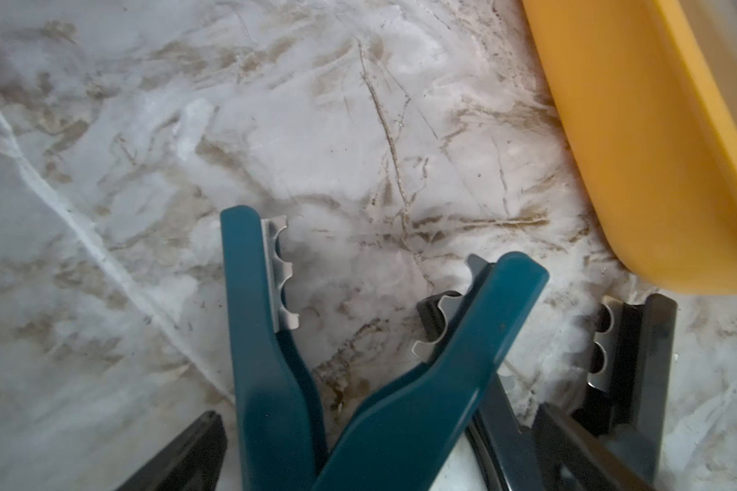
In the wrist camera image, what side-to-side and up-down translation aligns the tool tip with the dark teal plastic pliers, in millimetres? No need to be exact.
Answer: right 2, down 2
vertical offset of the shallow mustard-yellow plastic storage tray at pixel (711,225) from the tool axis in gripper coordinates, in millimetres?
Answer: up 48
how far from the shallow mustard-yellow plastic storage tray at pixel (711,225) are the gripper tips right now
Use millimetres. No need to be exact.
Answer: 132
